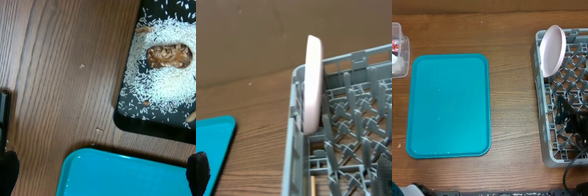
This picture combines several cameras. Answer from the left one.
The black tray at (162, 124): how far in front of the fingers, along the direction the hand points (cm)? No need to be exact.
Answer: 19 cm
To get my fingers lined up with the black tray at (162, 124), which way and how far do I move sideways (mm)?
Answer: Right: 105 mm
